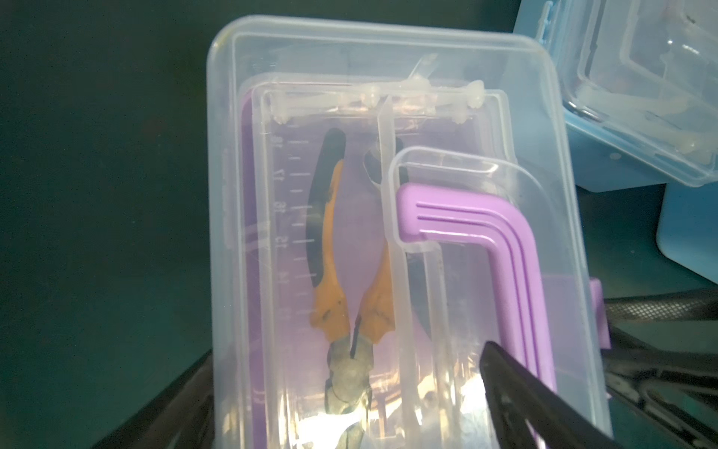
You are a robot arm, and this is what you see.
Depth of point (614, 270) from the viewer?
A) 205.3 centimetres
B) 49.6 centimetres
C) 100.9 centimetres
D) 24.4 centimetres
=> D
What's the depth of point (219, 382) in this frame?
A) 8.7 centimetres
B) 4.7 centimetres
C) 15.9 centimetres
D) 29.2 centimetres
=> A
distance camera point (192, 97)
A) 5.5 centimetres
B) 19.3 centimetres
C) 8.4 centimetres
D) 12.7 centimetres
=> B
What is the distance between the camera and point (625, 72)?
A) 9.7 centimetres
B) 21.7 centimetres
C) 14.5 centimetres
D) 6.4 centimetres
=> C
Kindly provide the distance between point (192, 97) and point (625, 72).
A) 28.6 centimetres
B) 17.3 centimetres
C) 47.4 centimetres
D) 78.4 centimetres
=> A
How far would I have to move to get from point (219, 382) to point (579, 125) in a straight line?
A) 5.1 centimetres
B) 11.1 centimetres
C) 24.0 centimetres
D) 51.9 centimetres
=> C
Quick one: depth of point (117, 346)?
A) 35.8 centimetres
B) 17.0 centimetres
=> B
